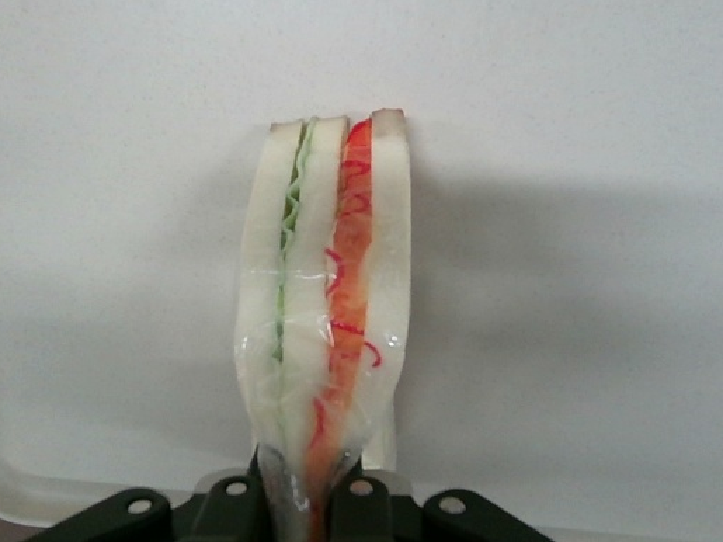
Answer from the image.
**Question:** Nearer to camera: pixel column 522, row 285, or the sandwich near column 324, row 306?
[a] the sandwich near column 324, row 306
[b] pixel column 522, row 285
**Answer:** [a] the sandwich near column 324, row 306

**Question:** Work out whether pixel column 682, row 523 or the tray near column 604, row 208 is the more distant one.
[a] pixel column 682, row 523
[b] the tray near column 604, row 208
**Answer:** [a] pixel column 682, row 523

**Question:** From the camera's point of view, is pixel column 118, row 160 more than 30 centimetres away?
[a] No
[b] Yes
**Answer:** [a] No

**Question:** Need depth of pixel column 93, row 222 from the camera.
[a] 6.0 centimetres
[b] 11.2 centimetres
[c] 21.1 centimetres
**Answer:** [c] 21.1 centimetres

